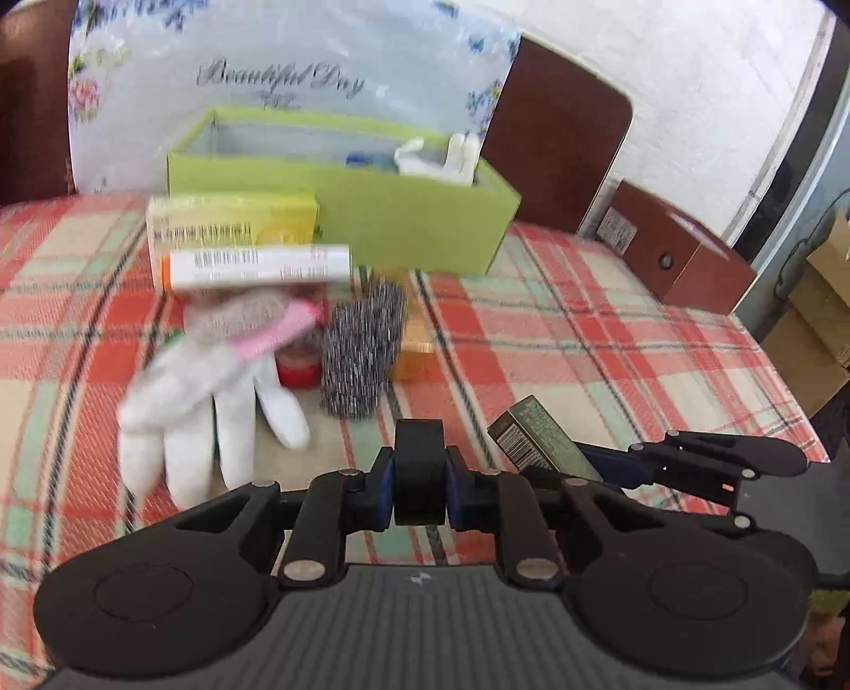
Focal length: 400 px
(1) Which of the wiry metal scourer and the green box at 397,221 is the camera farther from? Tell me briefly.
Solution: The green box, it's more distant.
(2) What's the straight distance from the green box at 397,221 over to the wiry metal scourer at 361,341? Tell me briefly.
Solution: I'd say 0.135 meters.
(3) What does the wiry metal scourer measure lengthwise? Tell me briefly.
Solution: It comes to about 0.076 meters.
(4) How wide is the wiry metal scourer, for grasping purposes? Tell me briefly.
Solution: 0.042 meters, roughly.
